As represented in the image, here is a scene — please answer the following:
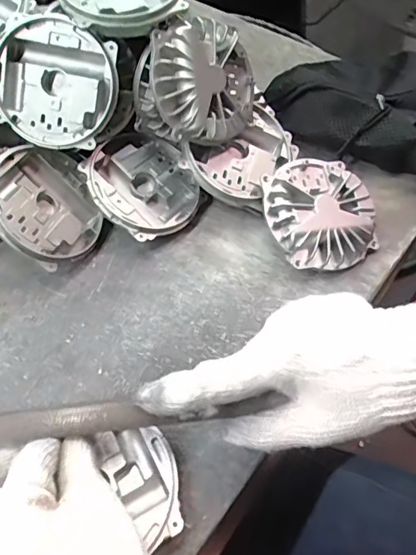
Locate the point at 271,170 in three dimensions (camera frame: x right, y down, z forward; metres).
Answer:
(0.061, -0.104, 0.485)

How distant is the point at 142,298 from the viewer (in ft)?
1.469

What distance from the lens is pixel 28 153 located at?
45.5 cm

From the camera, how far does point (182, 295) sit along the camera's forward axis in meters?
0.450

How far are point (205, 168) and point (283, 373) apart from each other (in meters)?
0.231

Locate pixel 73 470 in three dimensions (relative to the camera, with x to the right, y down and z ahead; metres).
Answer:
(-0.083, 0.119, 0.320)

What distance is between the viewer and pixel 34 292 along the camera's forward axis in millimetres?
451

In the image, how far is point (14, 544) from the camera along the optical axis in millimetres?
274

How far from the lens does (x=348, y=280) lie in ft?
1.512

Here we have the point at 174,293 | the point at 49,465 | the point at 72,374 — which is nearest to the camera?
the point at 49,465

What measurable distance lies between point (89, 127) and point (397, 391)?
33.3 cm

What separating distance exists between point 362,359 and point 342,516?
0.867ft

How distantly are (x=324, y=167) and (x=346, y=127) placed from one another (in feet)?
0.235

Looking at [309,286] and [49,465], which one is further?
[309,286]

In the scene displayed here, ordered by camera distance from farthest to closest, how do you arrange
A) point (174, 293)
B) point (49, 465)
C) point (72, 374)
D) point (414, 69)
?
point (414, 69)
point (174, 293)
point (72, 374)
point (49, 465)

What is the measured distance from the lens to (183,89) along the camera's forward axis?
425 mm

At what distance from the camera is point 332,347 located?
0.310 metres

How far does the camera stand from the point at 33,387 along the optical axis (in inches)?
15.84

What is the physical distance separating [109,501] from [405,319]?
212mm

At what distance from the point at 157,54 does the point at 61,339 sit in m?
0.252

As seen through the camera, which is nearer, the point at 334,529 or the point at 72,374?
the point at 72,374

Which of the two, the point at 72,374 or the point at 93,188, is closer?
the point at 72,374

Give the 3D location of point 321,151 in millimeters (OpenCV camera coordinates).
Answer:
(127, -142, 560)
